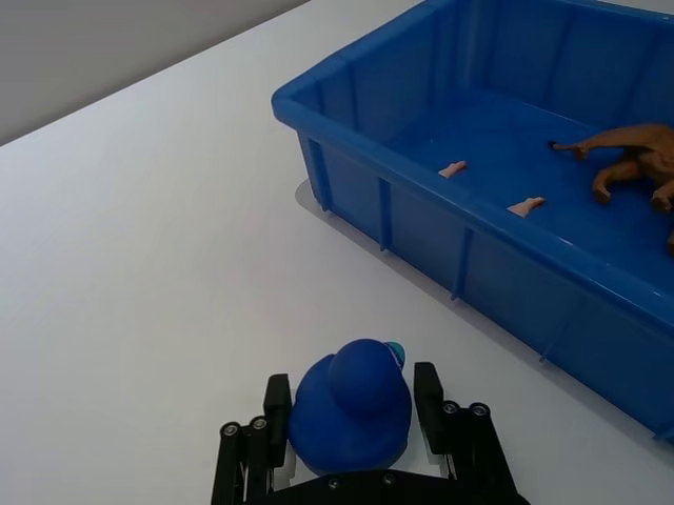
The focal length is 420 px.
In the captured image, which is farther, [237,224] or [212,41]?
[212,41]

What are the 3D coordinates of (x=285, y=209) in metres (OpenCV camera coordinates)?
(-0.032, -0.022, 0.252)

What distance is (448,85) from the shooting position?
29.6 centimetres

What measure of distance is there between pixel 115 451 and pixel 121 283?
0.091 m

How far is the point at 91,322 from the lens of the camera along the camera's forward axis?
0.214m

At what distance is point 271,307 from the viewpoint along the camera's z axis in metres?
0.209

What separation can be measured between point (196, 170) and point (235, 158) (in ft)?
0.091

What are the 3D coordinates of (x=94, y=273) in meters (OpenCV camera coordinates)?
(-0.139, 0.015, 0.235)

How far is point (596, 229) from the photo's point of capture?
8.37 inches

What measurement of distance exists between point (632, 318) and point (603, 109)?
7.40 inches

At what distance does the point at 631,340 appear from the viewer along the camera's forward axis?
13.1cm

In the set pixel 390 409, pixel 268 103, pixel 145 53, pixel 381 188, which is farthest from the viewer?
pixel 145 53

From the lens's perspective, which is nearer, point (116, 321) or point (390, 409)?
point (390, 409)

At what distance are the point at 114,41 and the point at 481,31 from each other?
1.008 ft

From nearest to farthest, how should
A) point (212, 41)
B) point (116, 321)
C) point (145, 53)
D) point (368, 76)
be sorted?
point (116, 321)
point (368, 76)
point (145, 53)
point (212, 41)

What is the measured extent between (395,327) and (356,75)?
0.137 m

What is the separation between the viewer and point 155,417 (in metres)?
0.180

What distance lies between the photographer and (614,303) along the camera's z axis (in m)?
0.117

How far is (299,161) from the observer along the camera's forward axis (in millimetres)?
281

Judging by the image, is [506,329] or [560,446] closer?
[560,446]

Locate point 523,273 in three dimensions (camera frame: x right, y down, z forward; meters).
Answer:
(0.067, 0.010, 0.150)

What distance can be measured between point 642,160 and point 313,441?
0.705 ft

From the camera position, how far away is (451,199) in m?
0.146
